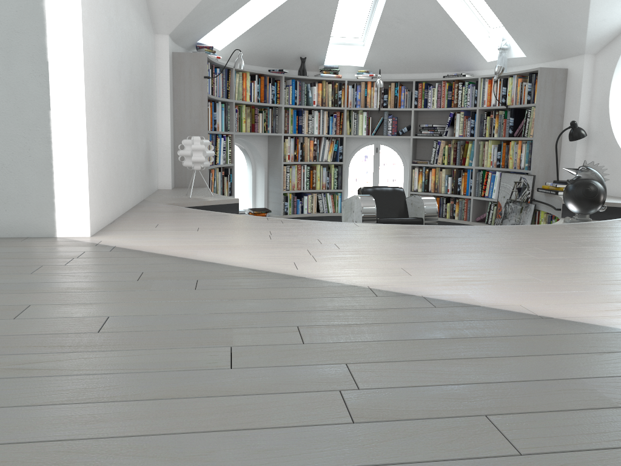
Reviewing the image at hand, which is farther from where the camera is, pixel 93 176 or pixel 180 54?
pixel 180 54

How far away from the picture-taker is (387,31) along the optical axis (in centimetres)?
701

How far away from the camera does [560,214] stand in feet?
17.3

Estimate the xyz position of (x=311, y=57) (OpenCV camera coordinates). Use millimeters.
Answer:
(12, -2180, 7380)

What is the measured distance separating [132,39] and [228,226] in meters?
1.77

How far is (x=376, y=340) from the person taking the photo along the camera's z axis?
140cm

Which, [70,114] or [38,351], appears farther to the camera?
[70,114]

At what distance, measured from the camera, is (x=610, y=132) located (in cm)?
556

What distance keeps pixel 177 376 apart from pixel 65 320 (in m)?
0.53

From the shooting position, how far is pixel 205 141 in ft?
15.2

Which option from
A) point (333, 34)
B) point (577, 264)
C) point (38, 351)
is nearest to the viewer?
point (38, 351)

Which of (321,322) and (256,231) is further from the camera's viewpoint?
(256,231)

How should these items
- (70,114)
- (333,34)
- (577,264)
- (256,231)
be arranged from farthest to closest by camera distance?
(333,34) → (256,231) → (70,114) → (577,264)

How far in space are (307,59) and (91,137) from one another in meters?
5.05

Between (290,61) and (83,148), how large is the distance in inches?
199

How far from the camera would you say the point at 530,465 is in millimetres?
868

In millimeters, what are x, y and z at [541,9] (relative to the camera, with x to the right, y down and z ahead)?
(2351, -2113, 5477)

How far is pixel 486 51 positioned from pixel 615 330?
6.12m

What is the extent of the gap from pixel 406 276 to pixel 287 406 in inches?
43.5

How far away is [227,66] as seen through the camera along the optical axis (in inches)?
246

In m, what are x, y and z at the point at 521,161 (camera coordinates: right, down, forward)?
(2.52, -0.67, 6.44)

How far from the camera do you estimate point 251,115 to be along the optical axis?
6886 mm

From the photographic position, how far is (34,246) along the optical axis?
8.21 feet
